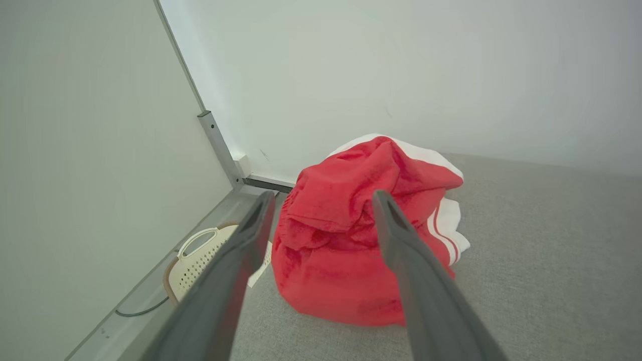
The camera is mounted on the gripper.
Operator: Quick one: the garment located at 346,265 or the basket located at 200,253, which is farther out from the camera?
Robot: The basket.
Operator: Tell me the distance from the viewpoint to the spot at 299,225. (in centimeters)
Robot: 25.5 cm.
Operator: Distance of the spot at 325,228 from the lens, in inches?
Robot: 9.6 in.
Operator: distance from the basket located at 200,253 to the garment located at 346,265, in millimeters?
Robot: 585 mm.
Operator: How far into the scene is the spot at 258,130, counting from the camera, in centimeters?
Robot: 84.2 cm.
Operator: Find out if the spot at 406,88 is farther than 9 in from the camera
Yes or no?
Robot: Yes.
